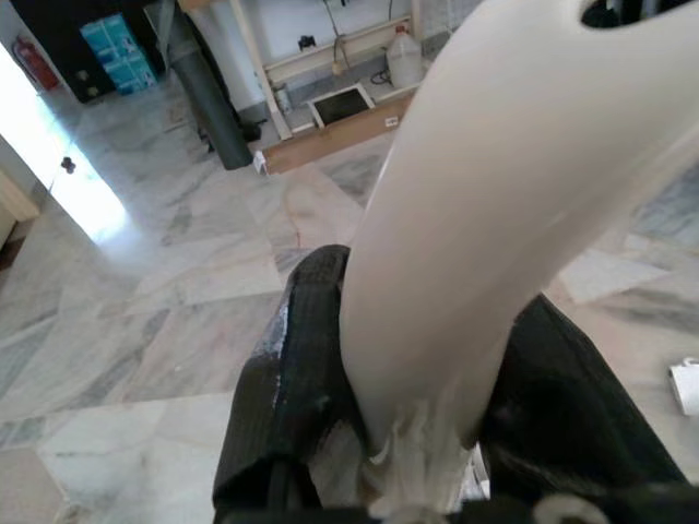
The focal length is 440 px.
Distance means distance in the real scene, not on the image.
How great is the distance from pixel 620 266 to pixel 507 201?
1.074 meters

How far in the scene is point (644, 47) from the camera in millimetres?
63

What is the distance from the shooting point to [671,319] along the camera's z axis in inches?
34.16

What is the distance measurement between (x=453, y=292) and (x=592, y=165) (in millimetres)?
33

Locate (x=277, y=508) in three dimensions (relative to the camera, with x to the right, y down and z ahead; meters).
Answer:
(-0.014, 0.047, 0.082)

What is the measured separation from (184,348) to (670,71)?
1191 millimetres

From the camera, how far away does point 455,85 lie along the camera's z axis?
78 millimetres

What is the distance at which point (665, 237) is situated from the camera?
1009 millimetres

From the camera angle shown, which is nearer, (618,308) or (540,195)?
(540,195)

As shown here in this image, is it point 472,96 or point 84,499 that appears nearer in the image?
point 472,96

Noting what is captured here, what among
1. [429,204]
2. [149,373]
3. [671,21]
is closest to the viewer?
[671,21]

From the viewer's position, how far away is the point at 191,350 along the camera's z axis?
3.640 ft

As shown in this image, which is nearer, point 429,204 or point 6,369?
point 429,204

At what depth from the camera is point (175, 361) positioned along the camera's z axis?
43.13 inches

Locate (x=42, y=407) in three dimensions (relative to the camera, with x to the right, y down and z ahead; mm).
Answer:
(-773, 381, 1097)

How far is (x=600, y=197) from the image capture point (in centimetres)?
7.1

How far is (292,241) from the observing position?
1.341m

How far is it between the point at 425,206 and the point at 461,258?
1.2 cm

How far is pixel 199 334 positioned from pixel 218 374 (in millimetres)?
160

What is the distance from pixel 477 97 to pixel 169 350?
3.911 feet

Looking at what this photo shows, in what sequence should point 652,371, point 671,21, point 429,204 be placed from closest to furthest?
point 671,21 → point 429,204 → point 652,371

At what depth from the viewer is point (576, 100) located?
2.63 inches

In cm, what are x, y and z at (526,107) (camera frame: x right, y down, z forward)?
(2.8, -2.4, 7.0)
